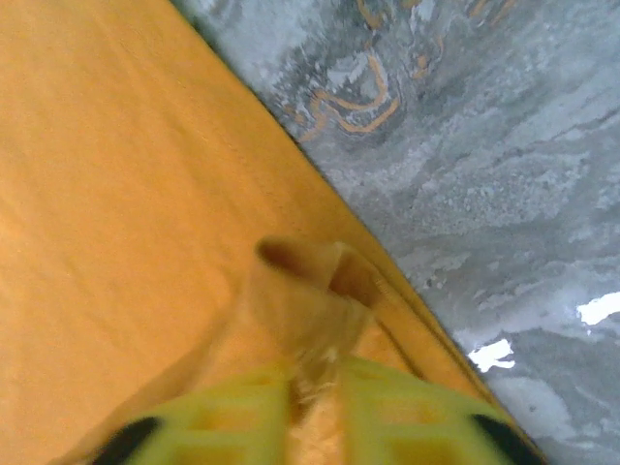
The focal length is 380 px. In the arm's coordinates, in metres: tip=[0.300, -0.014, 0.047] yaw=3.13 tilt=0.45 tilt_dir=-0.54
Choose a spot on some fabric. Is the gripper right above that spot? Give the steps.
Fabric: pixel (147, 170)
Going straight down, the gripper lands at: (324, 363)
Offset right in the picture ≈ -0.070 m
Offset up in the picture ≈ 0.049 m
Picture right, in the arm's axes = (cos(yaw), sin(yaw)) = (cos(3.13), sin(3.13)) = (-1.000, 0.012)
Picture up, in the arm's axes = (-sin(yaw), cos(yaw)) = (-0.012, -1.000)
Move = offset right × picture right + offset up × picture up = -0.070 × (-1.000, 0.012) + 0.049 × (-0.012, -1.000) = (0.069, -0.050) m
Target = tip + move = (0.300, -0.014) + (0.069, -0.050) = (0.369, -0.064) m
Length of the move = √(0.069² + (-0.050)²) = 0.085 m
Lined up (within 0.02 m)? 0.085 ≥ 0.02, so no
